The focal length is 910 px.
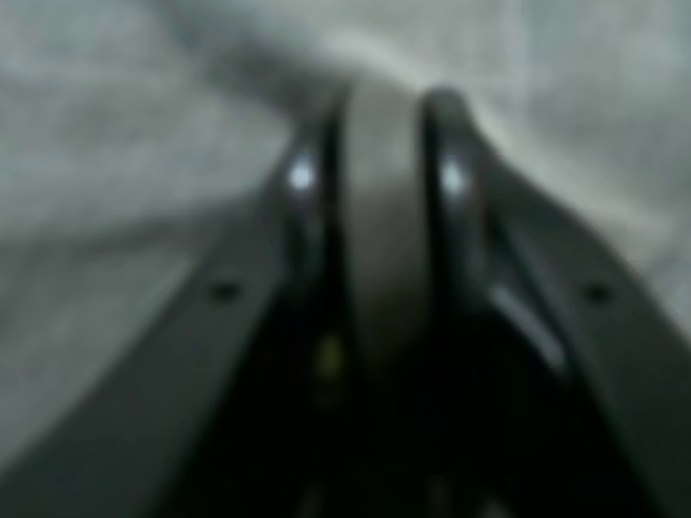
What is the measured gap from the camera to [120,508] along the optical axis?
6.2 centimetres

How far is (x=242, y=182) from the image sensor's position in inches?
5.11

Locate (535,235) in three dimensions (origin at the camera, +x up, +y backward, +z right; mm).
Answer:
(2, -92, 20)

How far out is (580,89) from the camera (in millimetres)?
136

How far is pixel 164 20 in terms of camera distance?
13.5 centimetres

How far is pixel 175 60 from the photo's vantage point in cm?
13.4

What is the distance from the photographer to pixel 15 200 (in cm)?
12.7

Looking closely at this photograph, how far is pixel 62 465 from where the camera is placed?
0.07m

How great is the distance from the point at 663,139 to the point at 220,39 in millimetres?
68

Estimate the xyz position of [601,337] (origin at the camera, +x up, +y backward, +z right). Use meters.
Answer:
(-0.007, -0.077, 0.022)

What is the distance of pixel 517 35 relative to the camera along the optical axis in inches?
5.40

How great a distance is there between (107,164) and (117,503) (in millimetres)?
76

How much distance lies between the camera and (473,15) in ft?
0.45

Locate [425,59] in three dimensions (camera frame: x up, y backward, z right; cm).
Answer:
(3.0, -13.5, 1.2)
